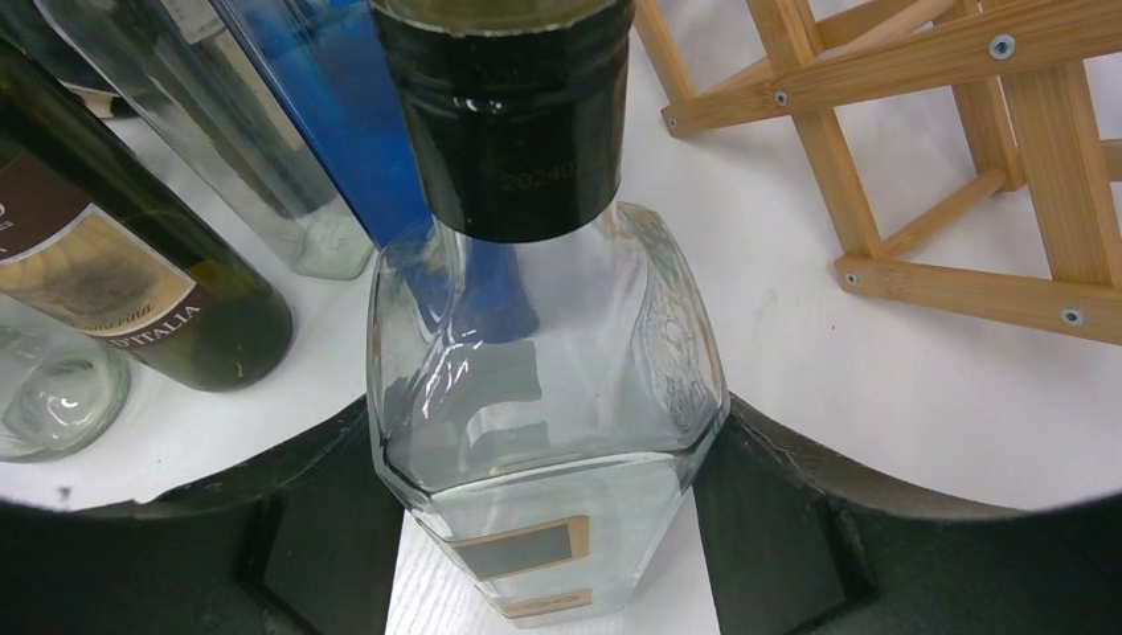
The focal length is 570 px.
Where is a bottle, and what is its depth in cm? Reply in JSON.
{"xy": [543, 430], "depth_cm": 9.6}
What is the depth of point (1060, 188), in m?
0.20
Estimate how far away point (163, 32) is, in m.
0.22
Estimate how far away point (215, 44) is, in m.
0.24
